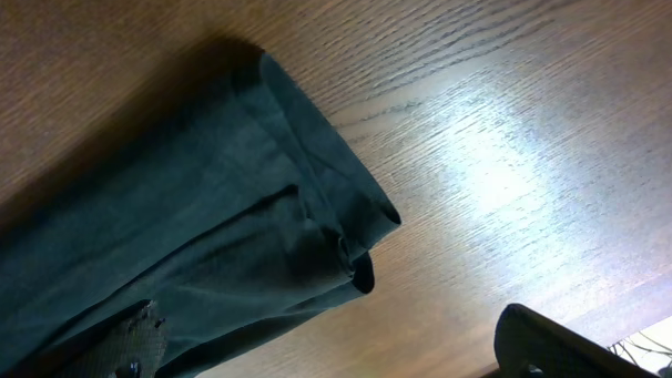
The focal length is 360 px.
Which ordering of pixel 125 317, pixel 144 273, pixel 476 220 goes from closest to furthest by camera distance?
pixel 125 317, pixel 144 273, pixel 476 220

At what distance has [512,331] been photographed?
8.9 cm

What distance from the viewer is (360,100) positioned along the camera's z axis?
18.4 cm

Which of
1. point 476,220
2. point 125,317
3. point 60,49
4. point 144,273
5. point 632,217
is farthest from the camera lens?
point 632,217

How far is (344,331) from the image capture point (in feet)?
0.927

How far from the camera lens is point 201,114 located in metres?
0.153

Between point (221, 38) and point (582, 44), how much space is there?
18.8 centimetres

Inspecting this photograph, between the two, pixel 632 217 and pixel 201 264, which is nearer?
pixel 201 264

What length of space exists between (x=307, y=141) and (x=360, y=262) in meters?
0.086

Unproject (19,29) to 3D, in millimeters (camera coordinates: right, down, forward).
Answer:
(-125, -63, 138)

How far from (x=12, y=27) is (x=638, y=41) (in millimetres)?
301

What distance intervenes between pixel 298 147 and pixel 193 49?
0.064 m

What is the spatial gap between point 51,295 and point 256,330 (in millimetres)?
115

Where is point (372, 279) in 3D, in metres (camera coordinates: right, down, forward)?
(0.023, 0.057, 0.226)

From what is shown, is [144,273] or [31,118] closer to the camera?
[31,118]

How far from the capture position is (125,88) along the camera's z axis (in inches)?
6.19

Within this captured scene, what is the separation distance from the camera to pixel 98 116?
16.1 cm

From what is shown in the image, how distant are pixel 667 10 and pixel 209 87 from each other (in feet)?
0.790

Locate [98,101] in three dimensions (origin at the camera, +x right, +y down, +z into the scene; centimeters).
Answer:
(-10.6, -3.9, 15.8)

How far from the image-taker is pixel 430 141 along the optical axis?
20.6 centimetres

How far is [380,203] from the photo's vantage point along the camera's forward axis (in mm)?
207

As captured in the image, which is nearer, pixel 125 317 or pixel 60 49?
pixel 125 317

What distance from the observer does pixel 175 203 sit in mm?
171
